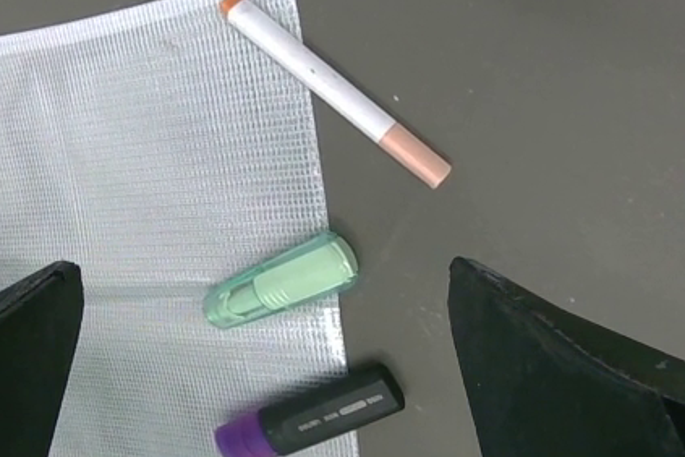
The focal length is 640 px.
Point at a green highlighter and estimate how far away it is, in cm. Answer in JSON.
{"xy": [316, 269], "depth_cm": 28.9}
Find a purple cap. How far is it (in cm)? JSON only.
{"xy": [240, 439], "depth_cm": 33.1}
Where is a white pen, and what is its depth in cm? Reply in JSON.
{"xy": [255, 23], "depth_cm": 27.6}
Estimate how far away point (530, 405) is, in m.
0.102
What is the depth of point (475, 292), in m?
0.129
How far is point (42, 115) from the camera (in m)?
0.351
